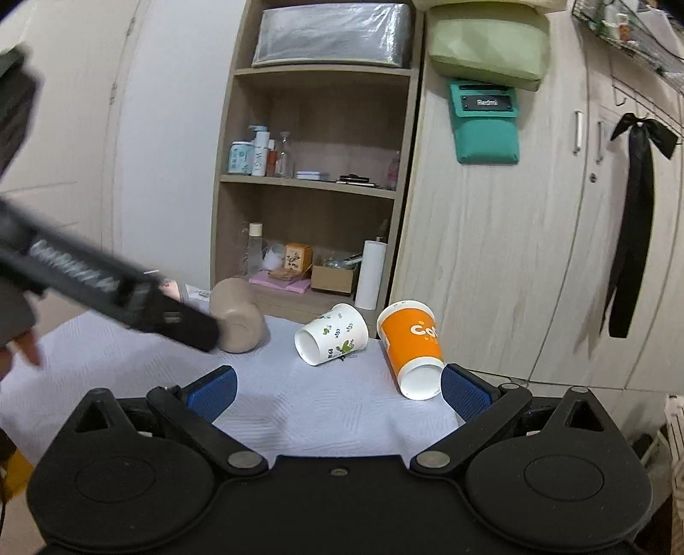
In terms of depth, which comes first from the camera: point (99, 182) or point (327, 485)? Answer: point (327, 485)
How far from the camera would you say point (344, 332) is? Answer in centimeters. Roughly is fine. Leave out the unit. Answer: 41
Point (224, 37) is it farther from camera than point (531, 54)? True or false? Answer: True.
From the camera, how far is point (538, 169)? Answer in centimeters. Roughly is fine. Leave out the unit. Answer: 53
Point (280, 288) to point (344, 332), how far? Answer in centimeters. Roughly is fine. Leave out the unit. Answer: 51
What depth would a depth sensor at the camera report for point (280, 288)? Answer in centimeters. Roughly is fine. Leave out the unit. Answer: 89
